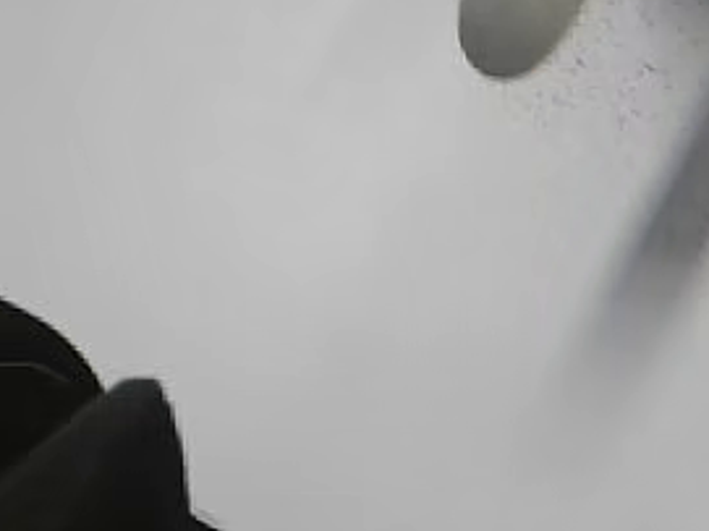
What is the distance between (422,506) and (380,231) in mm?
70

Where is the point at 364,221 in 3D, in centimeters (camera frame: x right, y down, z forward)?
(0.3, -1.1, 33.3)

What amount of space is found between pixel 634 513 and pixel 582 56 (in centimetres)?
11.8

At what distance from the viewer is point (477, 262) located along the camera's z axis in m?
0.327

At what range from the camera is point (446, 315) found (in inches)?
12.83

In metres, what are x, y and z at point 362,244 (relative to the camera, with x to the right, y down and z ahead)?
(0.002, -0.005, 0.332)

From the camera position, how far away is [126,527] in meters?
0.108

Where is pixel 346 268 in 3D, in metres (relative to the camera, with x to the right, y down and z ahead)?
(-0.002, 0.001, 0.332)

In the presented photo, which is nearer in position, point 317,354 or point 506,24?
point 506,24

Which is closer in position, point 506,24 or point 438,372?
point 506,24

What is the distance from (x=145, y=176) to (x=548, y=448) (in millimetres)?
126

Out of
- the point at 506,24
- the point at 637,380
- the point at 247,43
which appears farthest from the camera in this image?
the point at 247,43

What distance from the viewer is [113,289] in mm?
341

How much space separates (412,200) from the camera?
332 millimetres

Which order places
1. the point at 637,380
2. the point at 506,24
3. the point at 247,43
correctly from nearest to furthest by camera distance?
the point at 506,24
the point at 637,380
the point at 247,43

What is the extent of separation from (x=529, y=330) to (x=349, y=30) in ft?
0.307

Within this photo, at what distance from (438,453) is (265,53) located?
11.5 cm

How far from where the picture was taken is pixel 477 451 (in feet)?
1.047

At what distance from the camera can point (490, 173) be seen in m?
0.330

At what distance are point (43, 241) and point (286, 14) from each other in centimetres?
8.6

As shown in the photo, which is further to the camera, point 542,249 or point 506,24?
point 542,249

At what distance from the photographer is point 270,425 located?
1.077ft

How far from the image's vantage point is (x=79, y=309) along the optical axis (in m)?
0.341
